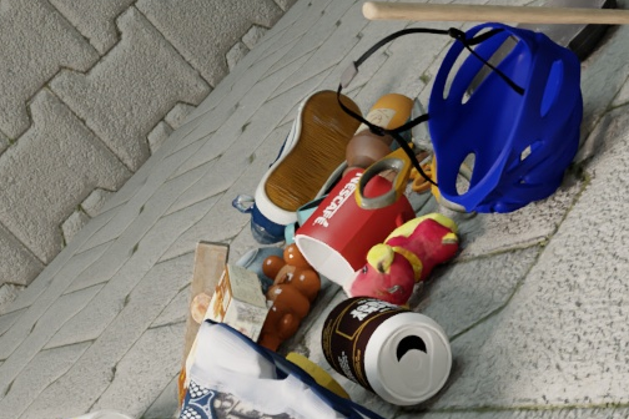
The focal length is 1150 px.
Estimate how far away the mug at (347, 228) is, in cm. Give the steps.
Edges: (407, 162), (310, 264)
True size: about 14.4 cm
Size in pixels = sqrt((407 - 310)^2 + (264 - 162)^2) = 141 px
Depth = focal length * true size / size in pixels = 1150 * 14.4 / 141 = 117.4 cm
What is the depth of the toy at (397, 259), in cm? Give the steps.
Edges: (447, 215), (370, 297)
True size: about 10.4 cm
Size in pixels = sqrt((447 - 370)^2 + (297 - 215)^2) = 112 px
Depth = focal length * true size / size in pixels = 1150 * 10.4 / 112 = 106.8 cm
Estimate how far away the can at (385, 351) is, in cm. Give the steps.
Edges: (328, 313), (447, 382)
True size: about 11.0 cm
Size in pixels = sqrt((447 - 328)^2 + (382 - 313)^2) = 138 px
Depth = focal length * true size / size in pixels = 1150 * 11.0 / 138 = 91.7 cm
